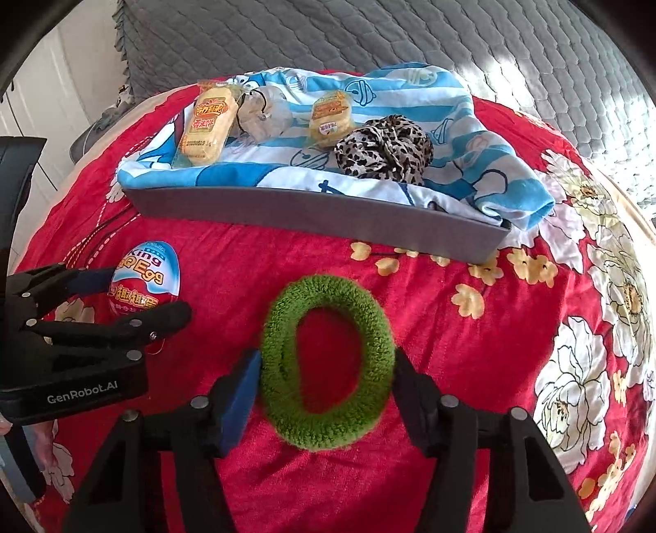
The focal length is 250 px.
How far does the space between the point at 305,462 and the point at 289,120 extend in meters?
0.293

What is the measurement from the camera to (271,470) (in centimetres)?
9.7

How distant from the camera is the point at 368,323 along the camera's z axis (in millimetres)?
114

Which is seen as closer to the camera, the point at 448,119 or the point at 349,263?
the point at 349,263

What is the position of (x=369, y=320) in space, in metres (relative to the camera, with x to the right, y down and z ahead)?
(0.022, 0.016, 0.115)

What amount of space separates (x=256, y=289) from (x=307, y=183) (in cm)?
7.0

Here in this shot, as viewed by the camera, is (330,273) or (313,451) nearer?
(313,451)

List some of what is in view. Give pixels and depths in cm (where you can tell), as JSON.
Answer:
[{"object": "leopard-print scrunchie", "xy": [385, 148], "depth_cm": 14.6}, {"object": "grey tray", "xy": [311, 213], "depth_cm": 15.0}, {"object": "green knitted hair ring", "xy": [328, 361]}, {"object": "pale scrunchie", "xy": [267, 115], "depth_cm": 20.1}, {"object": "blue-and-white striped cloth", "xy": [484, 163], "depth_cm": 12.3}]

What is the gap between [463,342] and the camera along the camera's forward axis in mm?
118

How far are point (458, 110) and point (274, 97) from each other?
187mm

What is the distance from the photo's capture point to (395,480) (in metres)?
0.089

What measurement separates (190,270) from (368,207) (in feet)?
0.415

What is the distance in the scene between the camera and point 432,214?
0.402 feet

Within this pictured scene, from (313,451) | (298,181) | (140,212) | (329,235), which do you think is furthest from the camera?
(140,212)

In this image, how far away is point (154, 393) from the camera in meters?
0.120

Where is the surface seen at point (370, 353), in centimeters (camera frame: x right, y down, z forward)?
(2.1, 2.9, 10.6)

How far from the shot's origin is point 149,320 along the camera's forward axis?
10.9cm

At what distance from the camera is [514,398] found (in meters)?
0.093
